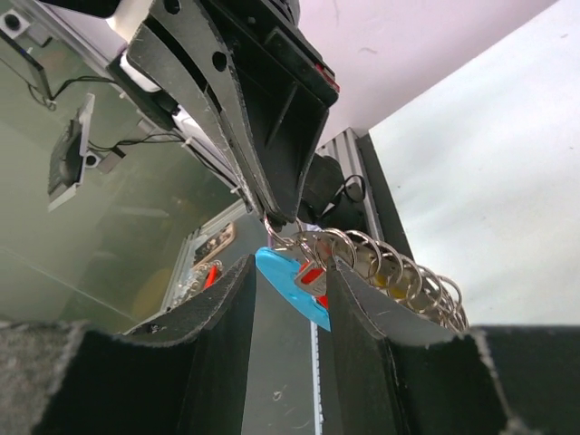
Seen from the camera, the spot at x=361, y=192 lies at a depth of 60 cm.
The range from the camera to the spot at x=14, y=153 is 87 cm.
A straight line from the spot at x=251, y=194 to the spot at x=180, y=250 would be 90 cm long.
